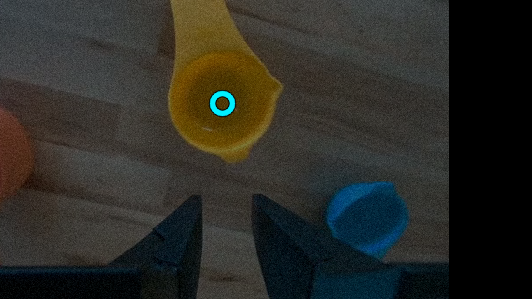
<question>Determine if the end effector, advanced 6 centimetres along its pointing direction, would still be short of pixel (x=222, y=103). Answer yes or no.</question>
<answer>Yes</answer>
